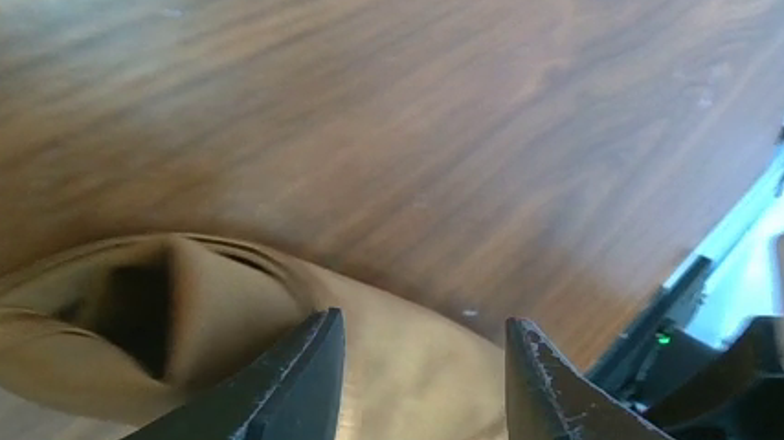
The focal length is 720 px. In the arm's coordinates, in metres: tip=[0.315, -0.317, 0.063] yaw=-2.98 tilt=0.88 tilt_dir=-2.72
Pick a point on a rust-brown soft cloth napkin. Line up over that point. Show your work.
Rust-brown soft cloth napkin: pixel (112, 330)
Where the gripper would land: (271, 229)
Gap right in the picture: about -0.045 m
Gap up in the picture: about 0.006 m (as if seen from straight overhead; perspective puts the point's pixel below the landing spot)
Picture right, in the arm's axes = (cos(yaw), sin(yaw)) = (cos(-2.98), sin(-2.98)) = (-0.987, -0.161)
Picture up, in the arm's axes = (-sin(yaw), cos(yaw)) = (0.161, -0.987)
Move = gap right * picture right + gap up * picture up = -0.045 * (-0.987, -0.161) + 0.006 * (0.161, -0.987) = (0.045, 0.001) m
New position = tip + move = (0.315, -0.317) + (0.045, 0.001) = (0.360, -0.316) m
Length of the move = sqrt(0.045^2 + 0.001^2) = 0.045 m
Lined up before moving (within 0.02 m)? 0.045 >= 0.02, so no
